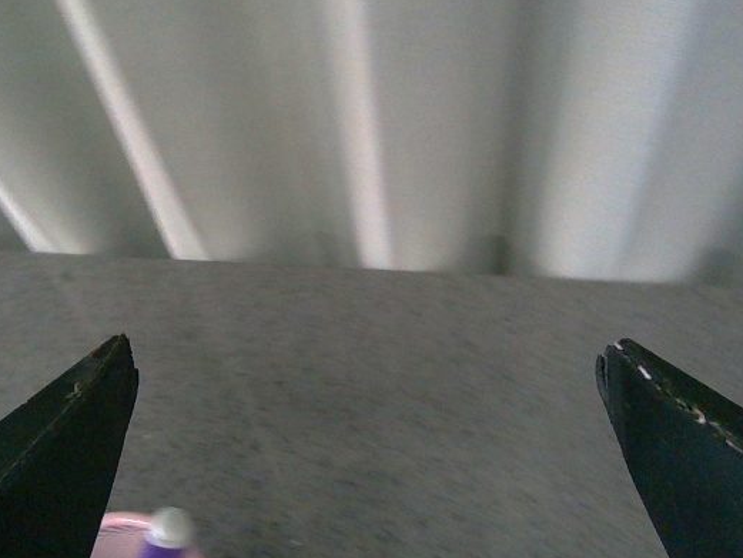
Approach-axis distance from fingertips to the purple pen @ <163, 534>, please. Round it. It's 4 cm.
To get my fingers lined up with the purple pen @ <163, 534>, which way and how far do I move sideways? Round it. From here, 6 cm left.
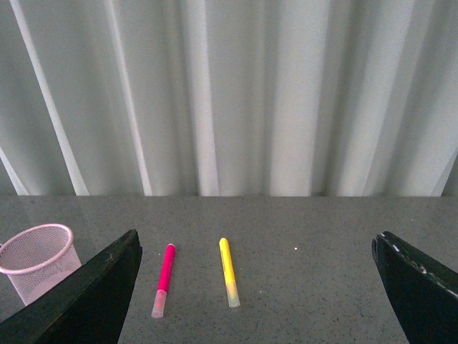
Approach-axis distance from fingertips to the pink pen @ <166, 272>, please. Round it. It's 23 cm.
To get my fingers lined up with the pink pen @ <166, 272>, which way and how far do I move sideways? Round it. From here, 11 cm left.
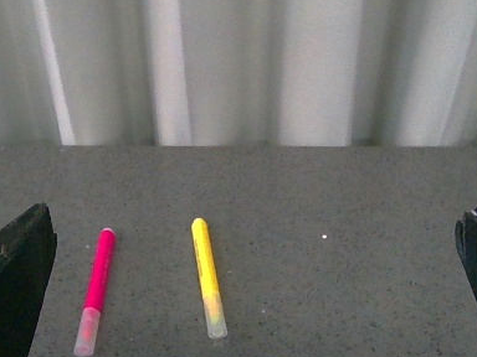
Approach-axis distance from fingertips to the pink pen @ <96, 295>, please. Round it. It's 21 cm.
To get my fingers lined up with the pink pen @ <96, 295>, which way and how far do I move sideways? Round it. From here, 11 cm left.
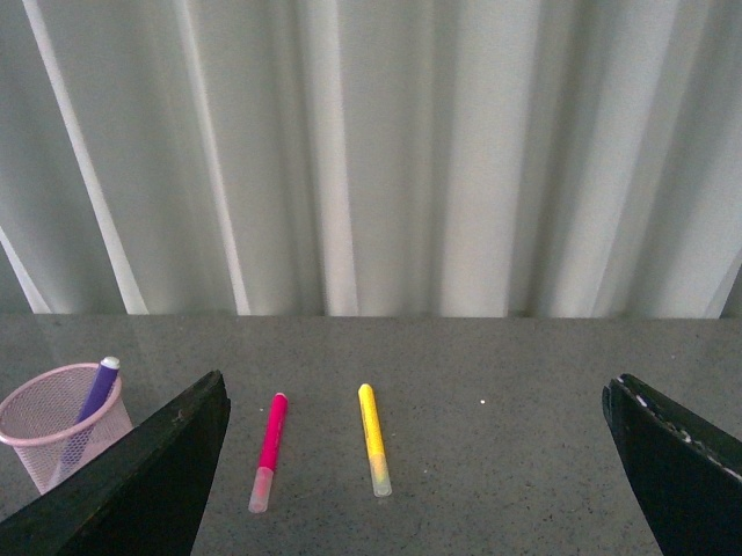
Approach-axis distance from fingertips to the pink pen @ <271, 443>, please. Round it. It's 23 cm.
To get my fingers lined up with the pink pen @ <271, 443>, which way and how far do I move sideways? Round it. From here, 10 cm left.
